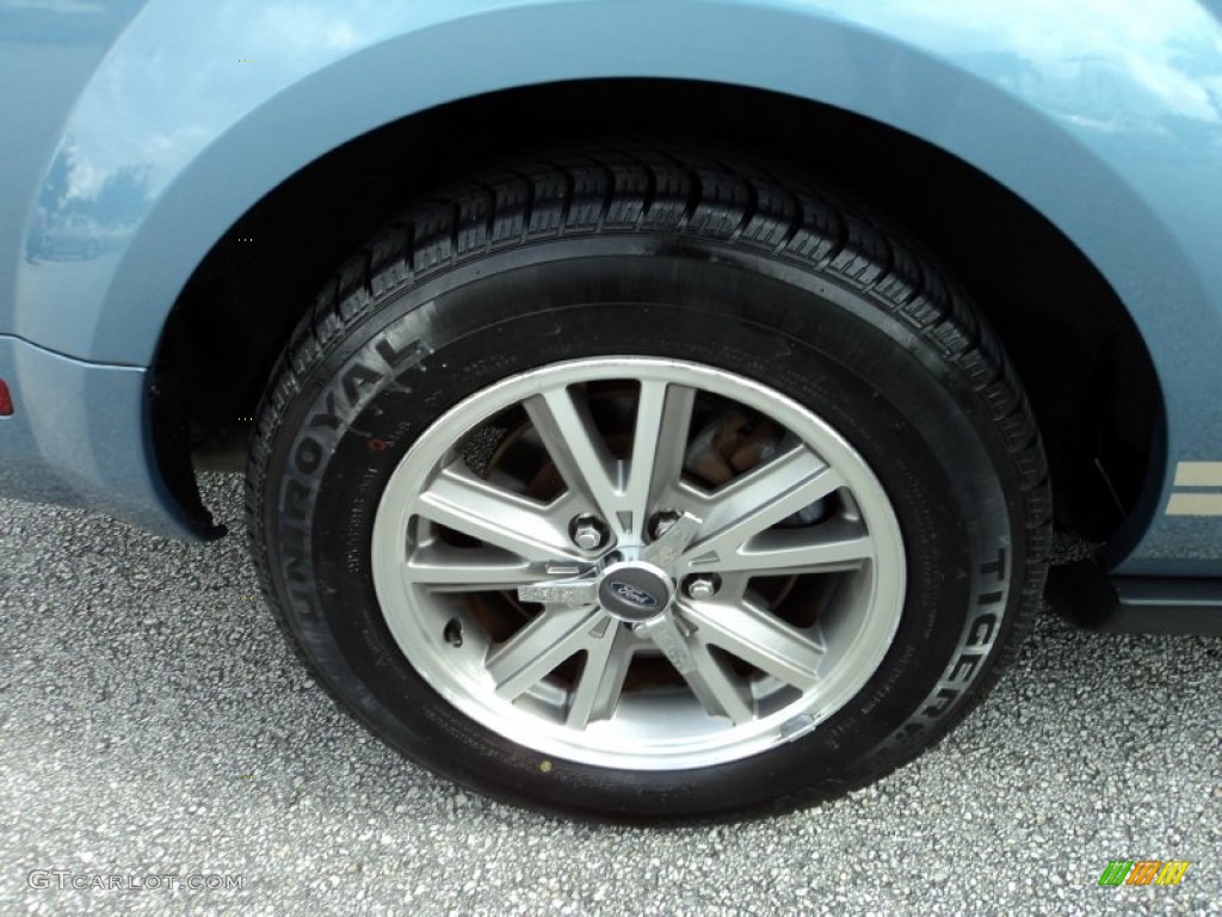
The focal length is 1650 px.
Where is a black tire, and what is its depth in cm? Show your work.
Position in the image: (680, 306)
Edges: (265, 398), (1048, 490)
Span in pixels = √((1048 − 265)² + (490 − 398)²) = 788 px
Real span ≈ 62.8 cm
Distance = focal length × real span / span in pixels = 1650 × 62.8 / 788 = 131.5 cm
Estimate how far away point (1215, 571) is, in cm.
142.6
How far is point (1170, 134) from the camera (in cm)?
120.0
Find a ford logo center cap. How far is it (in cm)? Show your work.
Position in the image: (634, 591)
Edges: (599, 590), (671, 592)
Span in pixels = √((671 − 599)² + (592 − 590)²) = 72 px
Real span ≈ 6.2 cm
Distance = focal length × real span / span in pixels = 1650 × 6.2 / 72 = 142.1 cm
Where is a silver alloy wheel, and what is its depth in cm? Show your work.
Position in the image: (628, 589)
Edges: (375, 541), (903, 596)
Span in pixels = √((903 − 375)² + (596 − 541)²) = 531 px
Real span ≈ 46.1 cm
Distance = focal length × real span / span in pixels = 1650 × 46.1 / 531 = 143.2 cm
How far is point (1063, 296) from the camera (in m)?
1.432
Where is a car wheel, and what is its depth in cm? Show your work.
Position in the image: (652, 491)
Edges: (254, 448), (1049, 533)
Span in pixels = √((1049 − 254)² + (533 − 448)²) = 800 px
Real span ≈ 66.7 cm
Distance = focal length × real span / span in pixels = 1650 × 66.7 / 800 = 137.6 cm
